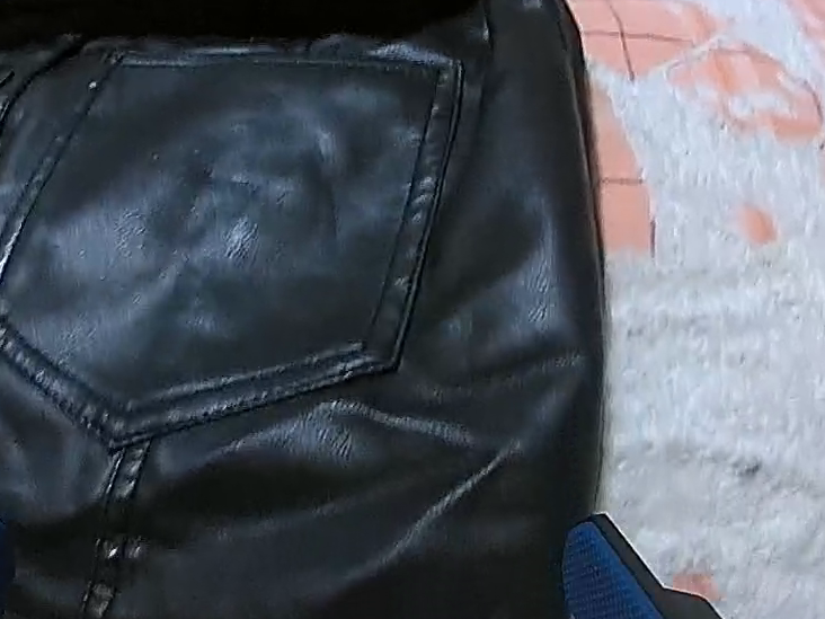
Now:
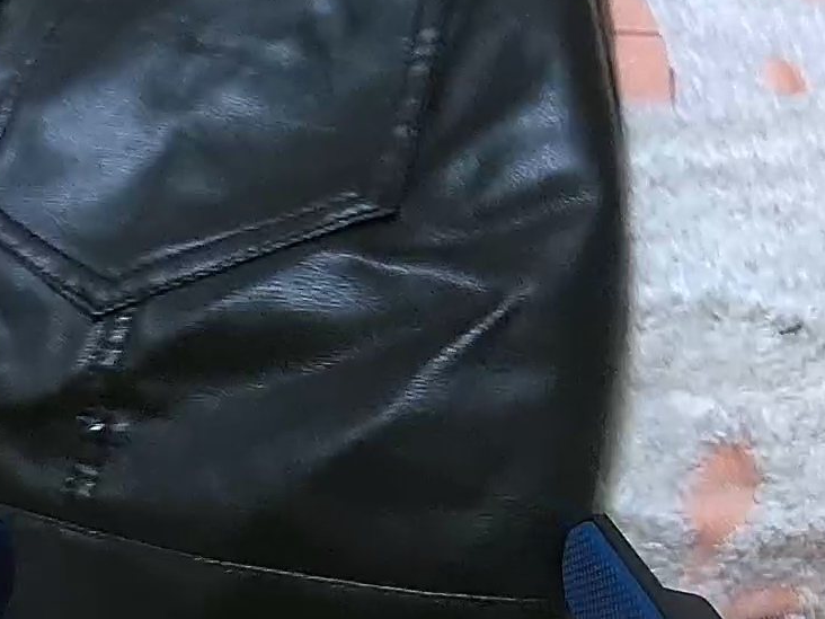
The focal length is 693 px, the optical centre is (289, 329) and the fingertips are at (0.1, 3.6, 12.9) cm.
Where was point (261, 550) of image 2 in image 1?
out of view
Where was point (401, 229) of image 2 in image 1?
[401, 383]
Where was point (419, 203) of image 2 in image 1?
[419, 358]
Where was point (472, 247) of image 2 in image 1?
[466, 404]
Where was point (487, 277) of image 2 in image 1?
[479, 434]
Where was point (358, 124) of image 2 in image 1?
[361, 272]
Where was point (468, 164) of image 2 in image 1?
[464, 321]
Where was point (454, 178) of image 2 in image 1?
[451, 335]
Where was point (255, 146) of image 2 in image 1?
[262, 288]
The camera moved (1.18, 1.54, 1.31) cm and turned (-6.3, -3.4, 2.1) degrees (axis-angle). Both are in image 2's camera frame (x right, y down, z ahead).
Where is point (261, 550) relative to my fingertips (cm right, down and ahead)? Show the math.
In image 1: out of view, so can't triangulate
Depth ≈ 12.8 cm
Right of the camera = (x − centre x) × depth ÷ focal length = (261 − 289) × 12.8 ÷ 693 = -0.5 cm
Down from the camera = (y − centre y) × depth ÷ focal length = (550 − 329) × 12.8 ÷ 693 = 4.1 cm
From the fingertips = (right, down, depth) − fingertips = (-0.5, 4.1, 12.8) − (0.1, 3.6, 12.9) = (-0.6, 0.5, -0.1) cm
Between the fingers? yes
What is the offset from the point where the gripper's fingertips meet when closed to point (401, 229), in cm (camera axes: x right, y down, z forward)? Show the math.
In image 1: (401, 383)
Lens distortion: small
Corrected for the turn = (401, 383) rotated by (6.3, 3.4, -2.1) degrees = (444, 302)
Shift in y = 302 − 229 = 73 px
Pixels from centre = 302 − 329 = -27 px
Depth = (focal length × move down − pixels from centre × move ahead) ÷ shift = (693 × 1.54 − (-27) × 1.31) ÷ 73 = (1067.22 − (-35.37)) ÷ 73 = 1102.59 ÷ 73 = 15.1 cm
Right of the camera = (x − centre x) × depth ÷ focal length = (401 − 289) × 15.1 ÷ 693 = 2.4 cm
Down from the camera = (y − centre y) × depth ÷ focal length = (229 − 329) × 15.1 ÷ 693 = -2.2 cm
From the fingertips = (right, down, depth) − fingertips = (2.4, -2.2, 15.1) − (0.1, 3.6, 12.9) = (2.3, -5.8, 2.2) cm
Between the fingers? no
